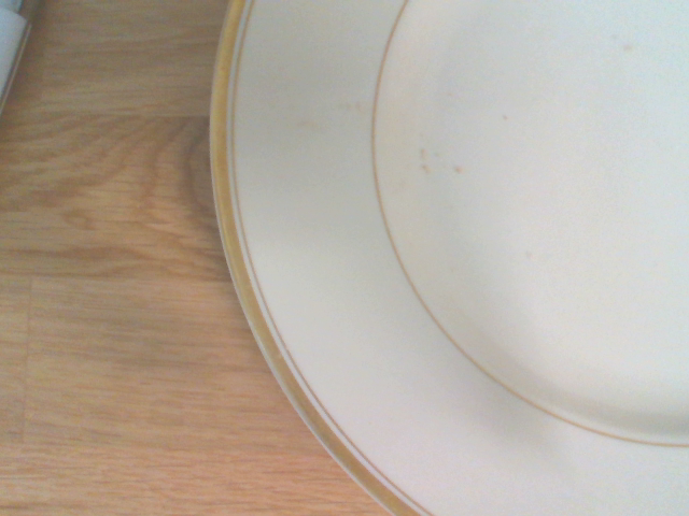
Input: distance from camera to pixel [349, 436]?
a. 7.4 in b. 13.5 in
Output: a
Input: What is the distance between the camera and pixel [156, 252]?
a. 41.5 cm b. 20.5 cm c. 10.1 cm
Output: b
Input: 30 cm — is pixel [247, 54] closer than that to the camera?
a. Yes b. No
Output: a
